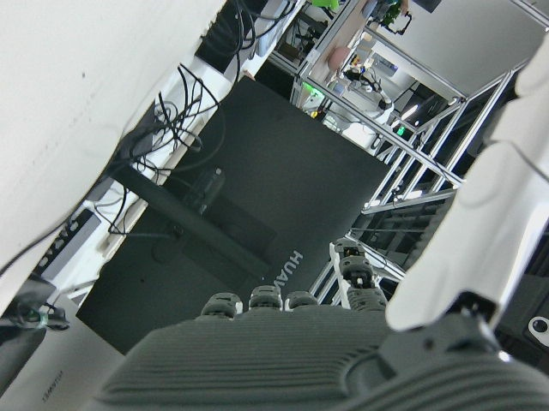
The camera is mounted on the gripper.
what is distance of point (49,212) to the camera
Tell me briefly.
Point (49,212) appears at a camera distance of 45.9 centimeters.

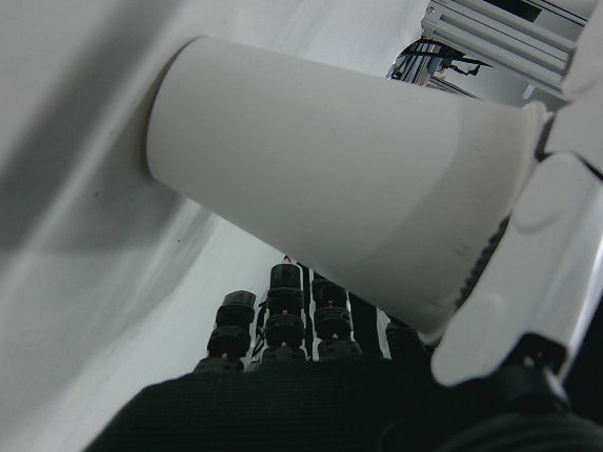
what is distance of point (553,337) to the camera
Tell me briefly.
Point (553,337) appears at a camera distance of 7.1 centimeters.

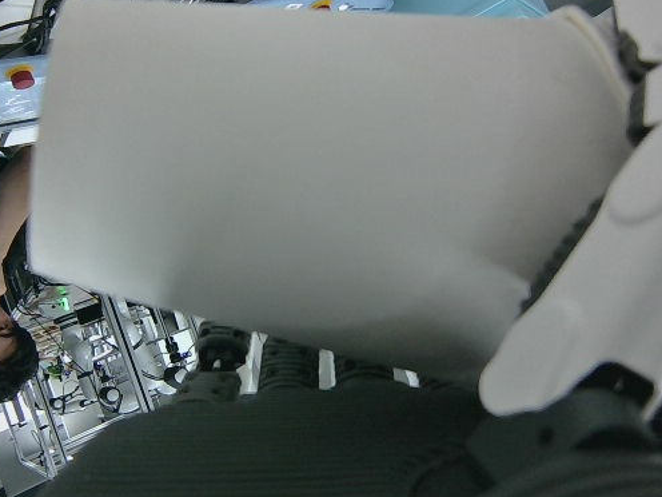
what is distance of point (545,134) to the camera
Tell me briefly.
Point (545,134) appears at a camera distance of 9.8 centimeters.

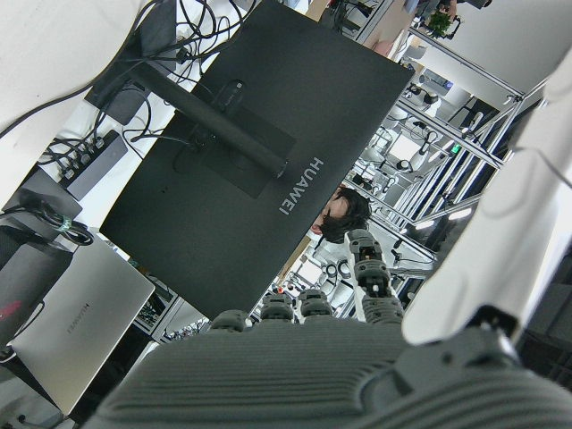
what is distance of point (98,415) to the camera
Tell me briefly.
Point (98,415) appears at a camera distance of 7.0 centimeters.

